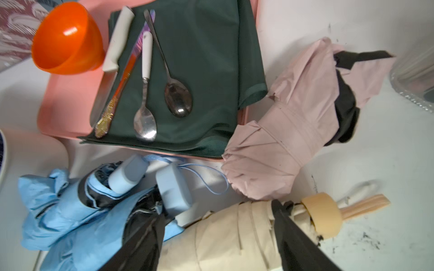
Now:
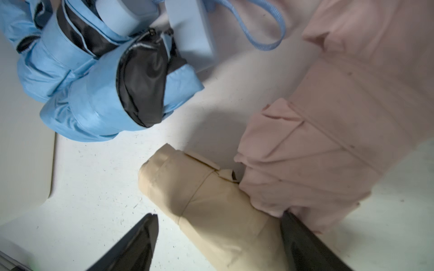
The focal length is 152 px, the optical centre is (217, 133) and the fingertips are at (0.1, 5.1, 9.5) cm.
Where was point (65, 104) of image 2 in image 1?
[69, 256]
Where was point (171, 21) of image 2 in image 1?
[160, 190]
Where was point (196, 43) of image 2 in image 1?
[176, 203]
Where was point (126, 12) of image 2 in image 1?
[127, 182]
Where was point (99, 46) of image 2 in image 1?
[105, 202]
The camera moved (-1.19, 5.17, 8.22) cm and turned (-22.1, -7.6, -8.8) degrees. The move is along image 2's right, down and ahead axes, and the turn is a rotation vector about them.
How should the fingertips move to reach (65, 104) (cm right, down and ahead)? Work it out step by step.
In image 1: (69, 256)
Lens distortion: small, but non-square pixels can throw off triangulation
Depth by eye: about 13.9 cm
Right of the camera: about -13.9 cm
Down from the camera: about -2.5 cm
Offset = (right, down, depth) - fingertips = (-13.9, -2.5, 13.9) - (0.1, 5.1, 9.5) = (-14.0, -7.6, 4.4) cm
Would the fingertips close on that exact spot? no
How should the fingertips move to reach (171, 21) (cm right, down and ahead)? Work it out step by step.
In image 1: (160, 190)
Lens distortion: small, but non-square pixels can throw off triangulation
Depth by eye: about 10.2 cm
Right of the camera: about -3.1 cm
Down from the camera: about -7.0 cm
Offset = (right, down, depth) - fingertips = (-3.1, -7.0, 10.2) - (0.1, 5.1, 9.5) = (-3.2, -12.1, 0.7) cm
Would the fingertips close on that exact spot? no
